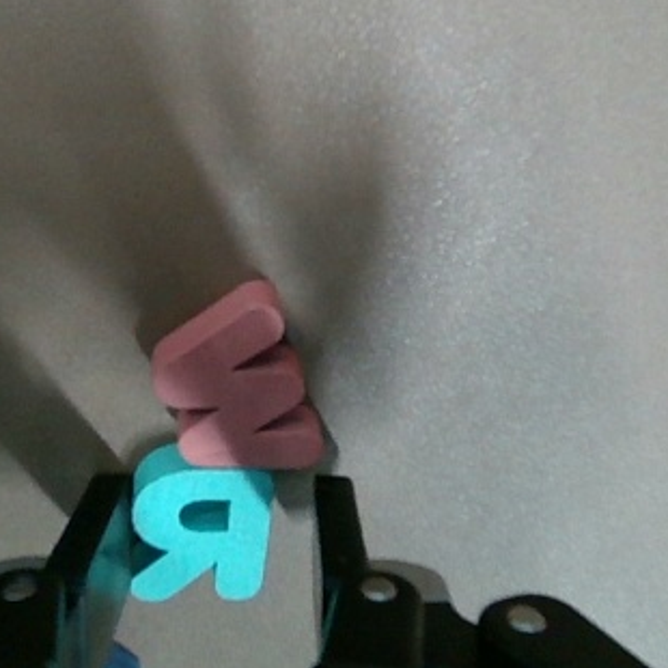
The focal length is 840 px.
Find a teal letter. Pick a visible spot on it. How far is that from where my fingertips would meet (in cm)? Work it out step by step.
Where the fingertips would meet: at (223, 548), depth ≈ 16.4 cm
Teal letter: at (205, 516), depth ≈ 15.5 cm
Ahead = object depth − fingertip depth = 15.5 − 16.4 = -0.9 cm
Right of the fingertips ≈ -0.3 cm
Down from the fingertips ≈ -1.0 cm
Distance = √(ahead² + right² + down²) = √((-0.9)² + (-0.3)² + (-1.0)²) = 1.4 cm
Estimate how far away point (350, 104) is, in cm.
12.4
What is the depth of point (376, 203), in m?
0.133
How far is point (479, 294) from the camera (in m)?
0.143
